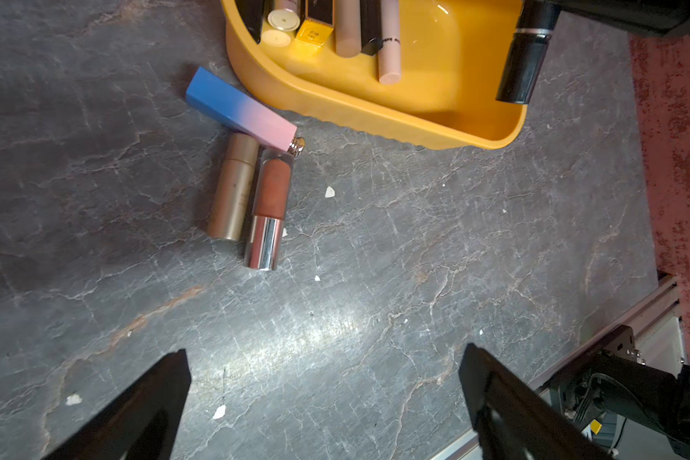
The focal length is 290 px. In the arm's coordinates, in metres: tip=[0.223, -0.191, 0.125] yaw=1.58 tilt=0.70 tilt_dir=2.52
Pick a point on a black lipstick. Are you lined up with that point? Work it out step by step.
Black lipstick: pixel (524, 59)
Going straight down, the gripper lands at: (250, 291)
Error right in the picture ≈ 0.143 m
Error up in the picture ≈ 0.139 m
Picture right, in the arm's axes = (cos(yaw), sin(yaw)) = (cos(1.58), sin(1.58)) = (-0.009, 1.000)
Picture up, in the arm's axes = (-sin(yaw), cos(yaw)) = (-1.000, -0.009)
Move = error right · picture right + error up · picture up = 0.143 · (-0.009, 1.000) + 0.139 · (-1.000, -0.009) = (-0.140, 0.142) m
Goal = tip + move = (0.223, -0.191) + (-0.140, 0.142) = (0.083, -0.049) m
Length of the move = √((-0.140)² + 0.142²) = 0.199 m
Lined up (within 0.02 m)? 0.199 ≥ 0.02, so no
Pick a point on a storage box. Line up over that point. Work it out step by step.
Storage box: pixel (361, 112)
Going straight down, the gripper lands at: (250, 291)
Error right in the picture ≈ 0.051 m
Error up in the picture ≈ 0.107 m
Picture right, in the arm's axes = (cos(yaw), sin(yaw)) = (cos(1.58), sin(1.58)) = (-0.009, 1.000)
Picture up, in the arm's axes = (-sin(yaw), cos(yaw)) = (-1.000, -0.009)
Move = error right · picture right + error up · picture up = 0.051 · (-0.009, 1.000) + 0.107 · (-1.000, -0.009) = (-0.107, 0.050) m
Goal = tip + move = (0.223, -0.191) + (-0.107, 0.050) = (0.116, -0.141) m
Length of the move = √((-0.107)² + 0.050²) = 0.118 m
Already lined up (within 0.02 m)? 0.118 ≥ 0.02, so no
